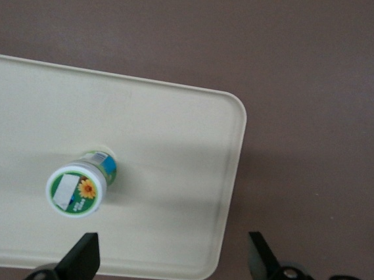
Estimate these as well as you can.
Along the tool axis, the green gum at column 77, row 186 sits beyond the tool tip by 89 millimetres.
Relative to my fingers, the green gum at column 77, row 186 is on my left.
